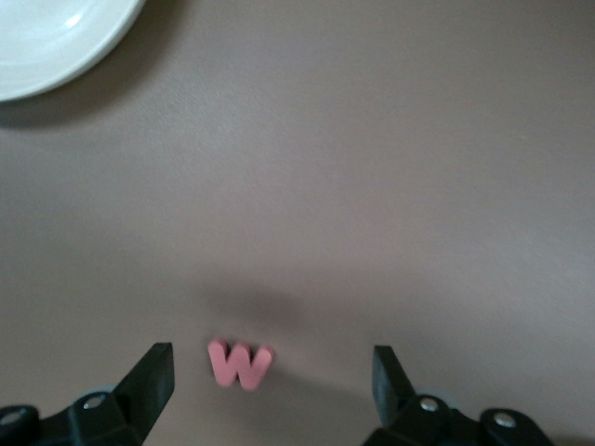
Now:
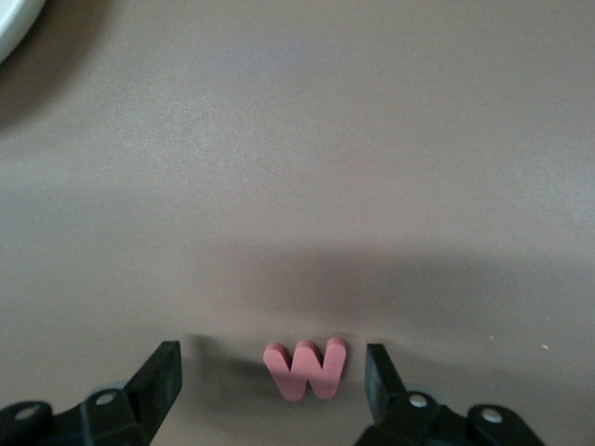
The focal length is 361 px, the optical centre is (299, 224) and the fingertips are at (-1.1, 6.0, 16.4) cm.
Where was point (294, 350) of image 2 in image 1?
[234, 348]
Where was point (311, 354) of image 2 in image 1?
[245, 354]
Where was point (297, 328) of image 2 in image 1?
[240, 333]
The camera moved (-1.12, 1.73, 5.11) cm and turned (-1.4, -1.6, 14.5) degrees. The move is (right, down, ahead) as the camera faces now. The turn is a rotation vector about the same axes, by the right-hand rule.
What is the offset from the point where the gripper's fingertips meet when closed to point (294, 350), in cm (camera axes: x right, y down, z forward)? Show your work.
In image 1: (234, 348)
Lens distortion: small
Without the rotation = (234, 348) rotated by (1.4, 1.6, -14.5) degrees = (276, 349)
Disparity in x = 276 - 294 = -18 px
Pixels from centre = 276 - 299 = -23 px
Depth = (focal length · move right - pixels from centre · move ahead) / disparity = (361 · (-1.12) - (-23) · 5.11) / (-18) = (-404.32 - (-117.53)) / (-18) = -286.79 / (-18) = 15.9 cm
Right of the camera = (x - centre x) · depth / focal length = (294 - 299) · 15.9 / 361 = -0.2 cm
Down from the camera = (y - centre y) · depth / focal length = (350 - 224) · 15.9 / 361 = 5.5 cm
From the fingertips = (right, down, depth) - fingertips = (-0.2, 5.5, 15.9) - (-1.1, 6.0, 16.4) = (0.9, -0.5, -0.5) cm
Between the fingers? yes
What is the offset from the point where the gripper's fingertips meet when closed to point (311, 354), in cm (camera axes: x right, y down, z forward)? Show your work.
In image 1: (245, 354)
Lens distortion: small
Without the rotation = (245, 354) rotated by (1.4, 1.6, -14.5) degrees = (288, 352)
Disparity in x = 288 - 311 = -23 px
Pixels from centre = 288 - 299 = -11 px
Depth = (focal length · move right - pixels from centre · move ahead) / disparity = (361 · (-1.12) - (-11) · 5.11) / (-23) = (-404.32 - (-56.21)) / (-23) = -348.11 / (-23) = 15.1 cm
Right of the camera = (x - centre x) · depth / focal length = (311 - 299) · 15.1 / 361 = 0.5 cm
Down from the camera = (y - centre y) · depth / focal length = (354 - 224) · 15.1 / 361 = 5.4 cm
From the fingertips = (right, down, depth) - fingertips = (0.5, 5.4, 15.1) - (-1.1, 6.0, 16.4) = (1.6, -0.6, -1.3) cm
Between the fingers? yes
